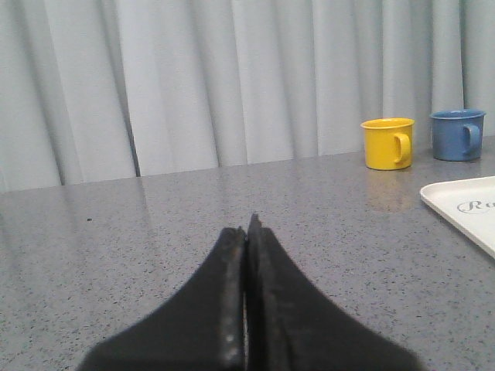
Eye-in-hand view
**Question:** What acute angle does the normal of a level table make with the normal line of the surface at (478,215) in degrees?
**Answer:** 0°

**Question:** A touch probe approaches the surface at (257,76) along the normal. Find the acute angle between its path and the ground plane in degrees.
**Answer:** 2°

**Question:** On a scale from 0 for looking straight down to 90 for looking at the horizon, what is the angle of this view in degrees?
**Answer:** 73°

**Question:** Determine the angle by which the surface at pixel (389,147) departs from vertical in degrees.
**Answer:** 5°

